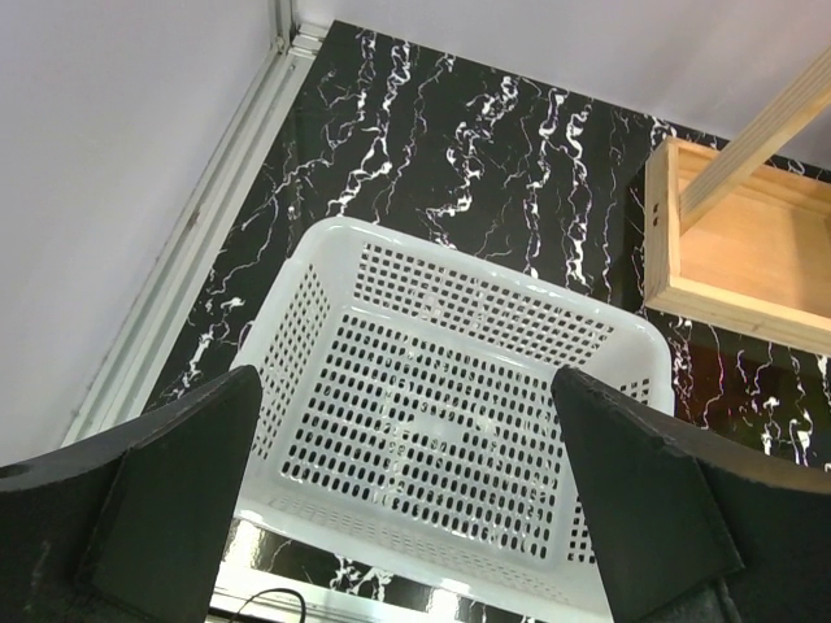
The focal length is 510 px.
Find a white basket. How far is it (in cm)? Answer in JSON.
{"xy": [408, 454], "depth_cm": 48.5}
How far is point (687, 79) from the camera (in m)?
0.696
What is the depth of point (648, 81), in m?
0.711
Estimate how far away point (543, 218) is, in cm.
63.3
